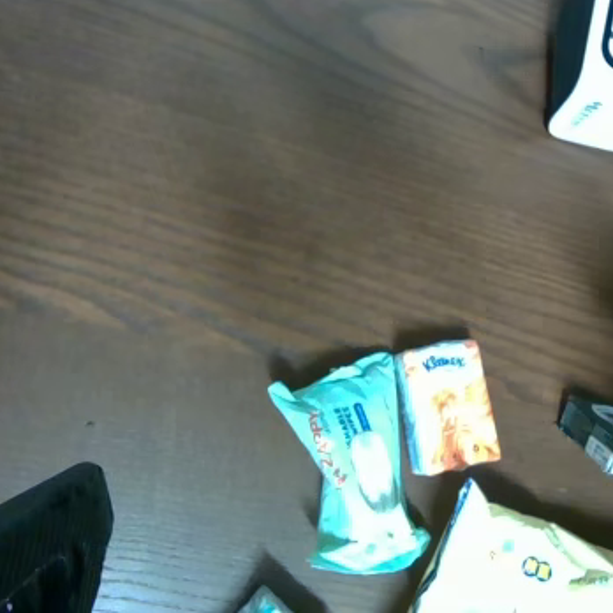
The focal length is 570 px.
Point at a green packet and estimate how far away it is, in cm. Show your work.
Pixel: (340, 411)
Endpoints: (330, 374), (378, 570)
Size in the image = sqrt((378 - 330)^2 + (570 - 374)^2) = 202 px
True size ≈ 10.8 cm
Distance from the camera = focal length * true size / size in the image = 570 * 10.8 / 202 = 30.5 cm
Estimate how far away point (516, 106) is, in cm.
43.0
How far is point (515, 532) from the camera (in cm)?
32.0
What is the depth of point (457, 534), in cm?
32.1
